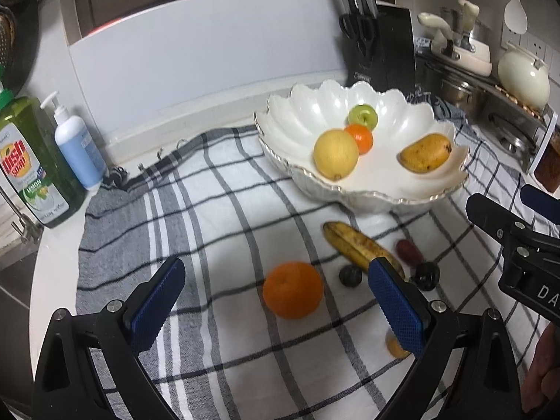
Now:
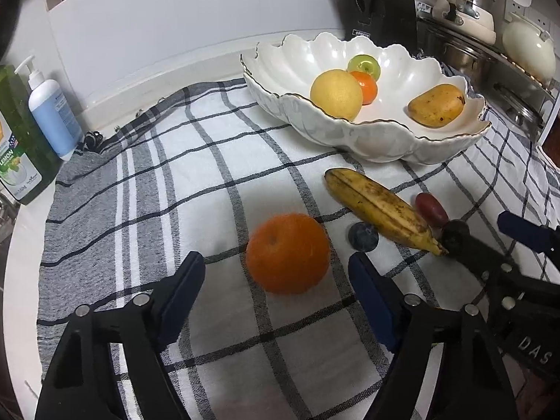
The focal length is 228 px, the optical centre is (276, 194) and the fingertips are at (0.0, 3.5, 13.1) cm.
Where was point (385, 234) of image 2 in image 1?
[367, 274]
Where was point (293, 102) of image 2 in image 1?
[297, 172]
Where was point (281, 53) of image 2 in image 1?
[289, 105]
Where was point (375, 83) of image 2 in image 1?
[371, 134]
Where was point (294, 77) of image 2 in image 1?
[302, 127]
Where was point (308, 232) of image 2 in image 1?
[307, 276]
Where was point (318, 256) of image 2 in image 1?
[315, 290]
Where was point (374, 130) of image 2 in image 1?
[360, 198]
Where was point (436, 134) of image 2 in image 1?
[421, 182]
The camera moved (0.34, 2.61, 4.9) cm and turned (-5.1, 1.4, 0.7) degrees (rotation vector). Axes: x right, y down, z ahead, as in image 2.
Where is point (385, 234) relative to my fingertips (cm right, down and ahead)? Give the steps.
In image 1: (367, 274)
Lens distortion: too large to triangulate
Estimated depth ≈ 14.0 cm
Right of the camera ≈ 7.4 cm
Down from the camera ≈ 2.7 cm
Offset = (right, down, depth) - fingertips = (7.4, 2.7, 14.0) - (0.0, 3.5, 13.1) = (7.4, -0.8, 0.9) cm
Between the fingers? no
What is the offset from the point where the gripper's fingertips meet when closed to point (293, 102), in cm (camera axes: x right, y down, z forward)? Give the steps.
In image 1: (297, 172)
Lens distortion: too large to triangulate
Estimated depth ≈ 14.3 cm
Right of the camera ≈ 1.2 cm
Down from the camera ≈ -6.2 cm
Offset = (right, down, depth) - fingertips = (1.2, -6.2, 14.3) - (0.0, 3.5, 13.1) = (1.2, -9.7, 1.2) cm
Between the fingers? no
